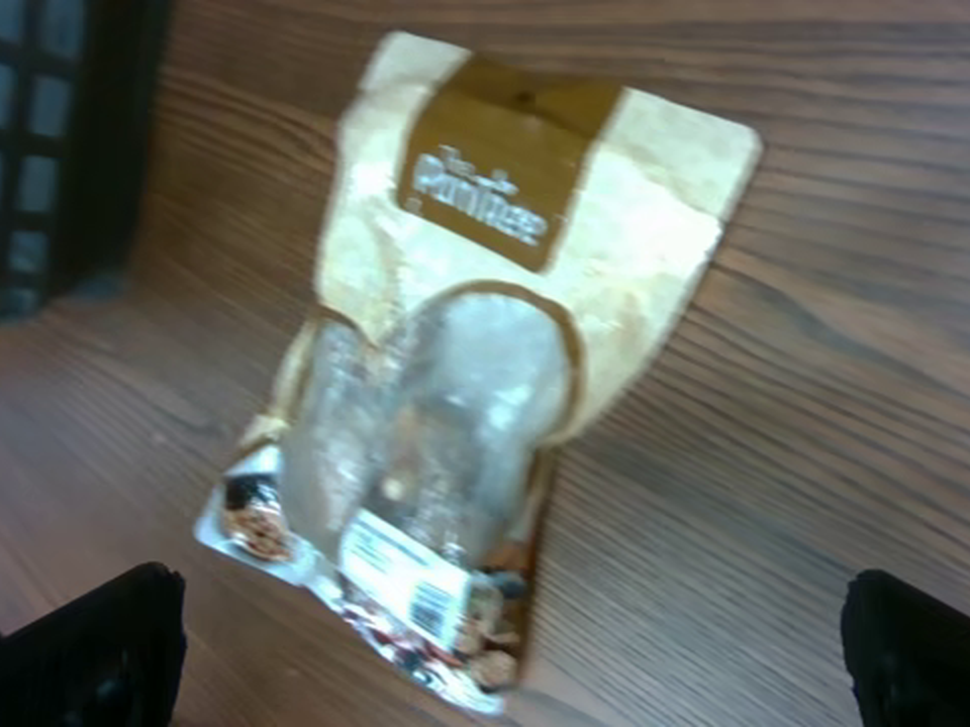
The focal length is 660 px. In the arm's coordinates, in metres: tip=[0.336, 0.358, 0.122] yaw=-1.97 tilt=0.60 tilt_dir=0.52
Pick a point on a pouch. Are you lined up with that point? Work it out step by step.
Pouch: at (475, 364)
Going straight down, the gripper lands at: (725, 444)
Offset right in the image: about -0.080 m
Offset up in the image: about 0.024 m
Image right, in the arm's axes = (cos(yaw), sin(yaw)) = (cos(-1.97), sin(-1.97)) = (-0.389, -0.921)
Image up, in the arm's axes = (-sin(yaw), cos(yaw)) = (0.921, -0.389)
Move = offset right * image right + offset up * image up = -0.080 * (-0.389, -0.921) + 0.024 * (0.921, -0.389) = (0.053, 0.064) m
New position = tip + move = (0.336, 0.358) + (0.053, 0.064) = (0.389, 0.422) m
Distance to move = sqrt(0.053^2 + 0.064^2) = 0.083 m
Lined up (within 0.02 m)? 0.083 >= 0.02, so no
